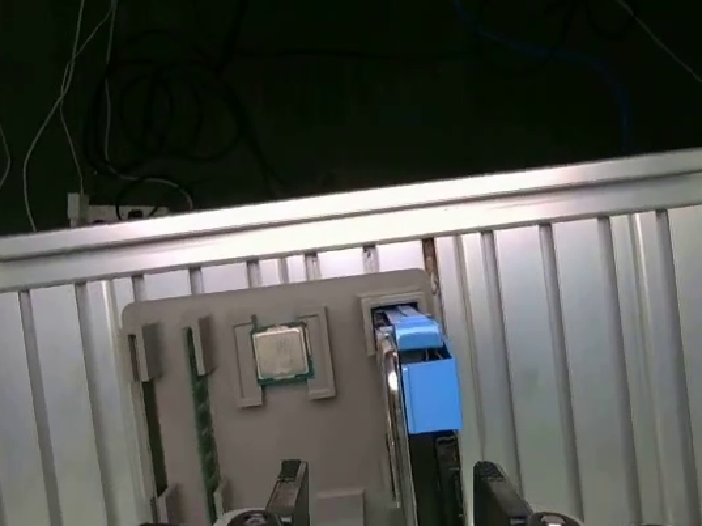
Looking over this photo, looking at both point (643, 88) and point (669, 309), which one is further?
point (643, 88)

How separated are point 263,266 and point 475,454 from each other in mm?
193

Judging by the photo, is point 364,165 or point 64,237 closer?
point 64,237

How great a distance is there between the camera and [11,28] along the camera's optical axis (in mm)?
1218

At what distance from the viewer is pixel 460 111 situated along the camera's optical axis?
1180mm

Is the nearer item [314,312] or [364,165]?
[314,312]

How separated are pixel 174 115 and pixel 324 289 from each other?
1000 mm

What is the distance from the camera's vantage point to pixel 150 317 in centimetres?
34.3

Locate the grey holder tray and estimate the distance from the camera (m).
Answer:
[339, 444], 0.340 m

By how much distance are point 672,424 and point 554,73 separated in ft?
3.36

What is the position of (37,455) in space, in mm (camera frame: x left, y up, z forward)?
(217, -134, 353)

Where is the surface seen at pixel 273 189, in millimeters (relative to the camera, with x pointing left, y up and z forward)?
(175, 167, 1184)

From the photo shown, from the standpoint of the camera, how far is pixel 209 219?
35.1cm

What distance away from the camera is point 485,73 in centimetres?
117.9

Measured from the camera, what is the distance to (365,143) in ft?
3.87

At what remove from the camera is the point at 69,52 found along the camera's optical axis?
3.968 feet

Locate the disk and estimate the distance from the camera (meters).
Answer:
(421, 390), 0.190 meters

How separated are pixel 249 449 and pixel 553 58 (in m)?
1.15

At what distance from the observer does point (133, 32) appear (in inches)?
47.29
